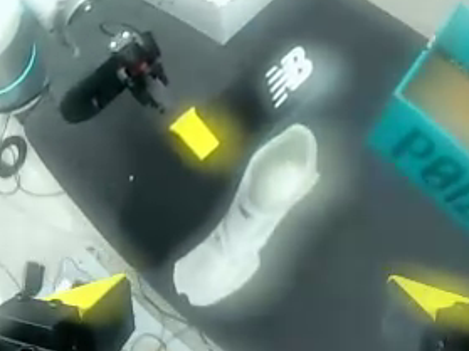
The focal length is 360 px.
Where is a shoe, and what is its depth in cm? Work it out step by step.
Location: (279, 178)
Endpoints: (190, 303), (311, 133)
Size in the image = √((311 - 190)² + (303 - 133)²) = 209 px
Physical size ≈ 28.1 cm
Depth = focal length · physical size / size in the image = 360 · 28.1 / 209 = 48.4 cm
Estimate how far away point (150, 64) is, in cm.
28.6
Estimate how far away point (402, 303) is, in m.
0.088
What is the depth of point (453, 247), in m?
0.529
